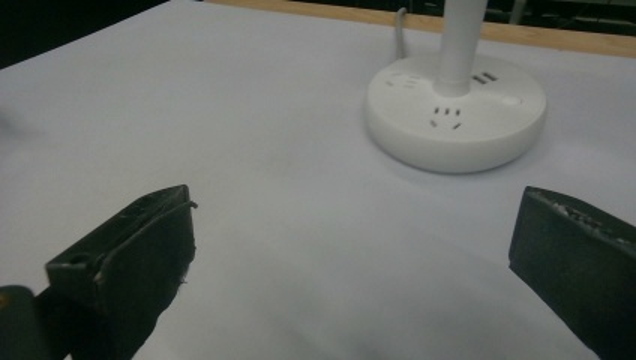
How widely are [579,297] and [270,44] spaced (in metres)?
0.386

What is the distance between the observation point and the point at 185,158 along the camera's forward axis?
0.832ft

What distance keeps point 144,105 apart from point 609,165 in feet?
1.236

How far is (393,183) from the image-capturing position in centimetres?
21.0

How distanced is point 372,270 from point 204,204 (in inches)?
4.66

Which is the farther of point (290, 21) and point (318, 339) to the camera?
point (290, 21)

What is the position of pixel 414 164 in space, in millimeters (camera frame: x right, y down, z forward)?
(64, -11, 211)

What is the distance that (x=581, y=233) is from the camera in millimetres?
68

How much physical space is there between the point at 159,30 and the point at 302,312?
47.2 centimetres

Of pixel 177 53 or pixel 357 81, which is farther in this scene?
pixel 177 53

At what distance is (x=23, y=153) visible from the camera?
0.934 feet

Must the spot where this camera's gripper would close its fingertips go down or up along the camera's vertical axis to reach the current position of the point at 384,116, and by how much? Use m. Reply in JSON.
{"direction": "up", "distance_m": 0.051}

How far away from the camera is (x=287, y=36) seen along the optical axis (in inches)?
15.68

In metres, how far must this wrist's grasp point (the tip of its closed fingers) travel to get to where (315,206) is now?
0.093

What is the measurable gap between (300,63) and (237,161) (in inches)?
6.03

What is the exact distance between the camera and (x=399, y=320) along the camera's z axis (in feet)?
0.495

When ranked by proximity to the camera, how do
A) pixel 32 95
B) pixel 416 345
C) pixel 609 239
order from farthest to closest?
pixel 32 95 > pixel 416 345 > pixel 609 239

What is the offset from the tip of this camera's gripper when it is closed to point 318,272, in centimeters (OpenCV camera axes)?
(-0.8, 4.0, 6.1)

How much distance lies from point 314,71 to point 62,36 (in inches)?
19.54

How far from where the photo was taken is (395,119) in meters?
0.209

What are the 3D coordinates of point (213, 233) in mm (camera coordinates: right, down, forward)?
(-63, 32, 199)

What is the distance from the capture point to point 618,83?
0.847 ft

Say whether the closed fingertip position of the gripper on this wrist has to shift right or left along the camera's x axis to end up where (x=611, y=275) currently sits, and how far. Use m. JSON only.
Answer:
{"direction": "right", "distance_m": 0.048}

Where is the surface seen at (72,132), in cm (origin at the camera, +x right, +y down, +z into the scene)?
(-22.7, -4.5, 30.0)

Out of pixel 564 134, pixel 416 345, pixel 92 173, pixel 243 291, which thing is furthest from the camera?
pixel 92 173

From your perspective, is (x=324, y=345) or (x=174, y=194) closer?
(x=174, y=194)

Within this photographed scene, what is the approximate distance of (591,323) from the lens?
6.7cm
